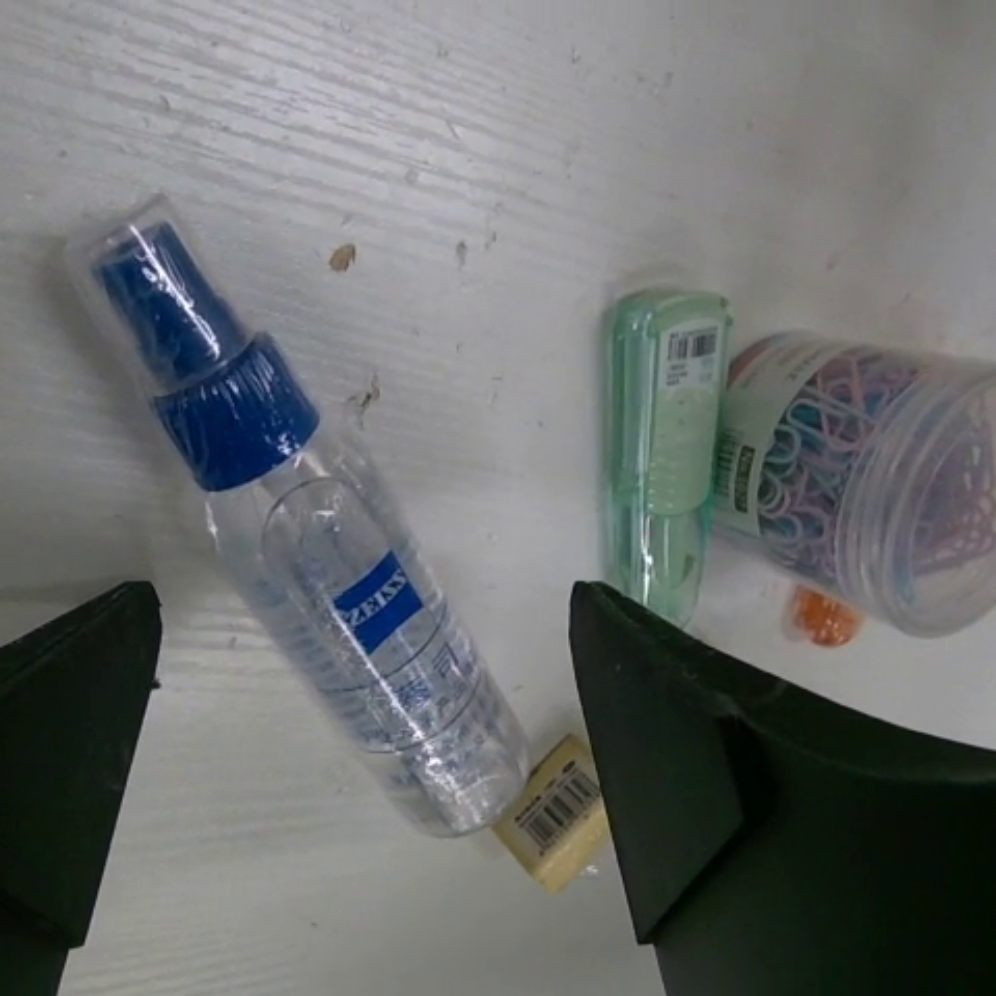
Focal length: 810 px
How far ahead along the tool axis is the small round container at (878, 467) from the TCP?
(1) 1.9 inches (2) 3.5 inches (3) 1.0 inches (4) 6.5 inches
3
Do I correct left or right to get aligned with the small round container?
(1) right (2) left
1
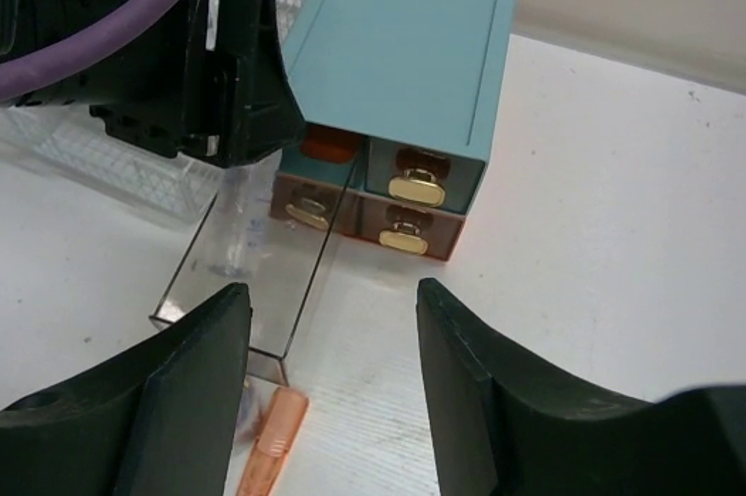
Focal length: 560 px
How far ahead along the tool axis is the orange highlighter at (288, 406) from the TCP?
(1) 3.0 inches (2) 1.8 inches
1
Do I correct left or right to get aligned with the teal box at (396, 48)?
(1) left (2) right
2
